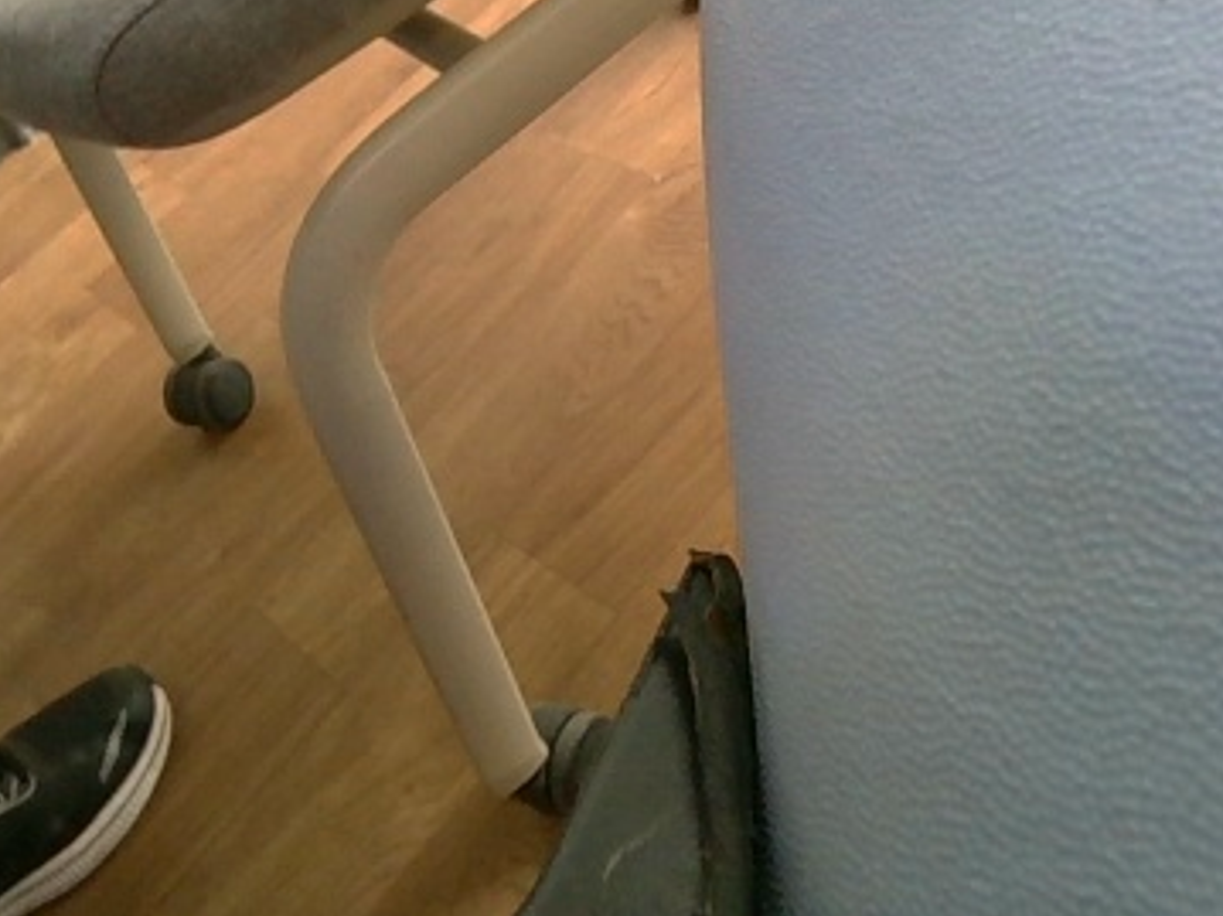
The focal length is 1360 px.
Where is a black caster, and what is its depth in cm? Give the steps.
Location: (209, 393)
Edge pixels: (170, 372), (246, 410)
Span in pixels = √((246 - 170)² + (410 - 372)²) = 85 px
Physical span ≈ 5.5 cm
Distance = focal length · physical span / span in pixels = 1360 · 5.5 / 85 = 88.0 cm
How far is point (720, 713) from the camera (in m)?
0.07
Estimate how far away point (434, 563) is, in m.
0.54
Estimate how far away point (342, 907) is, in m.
0.69
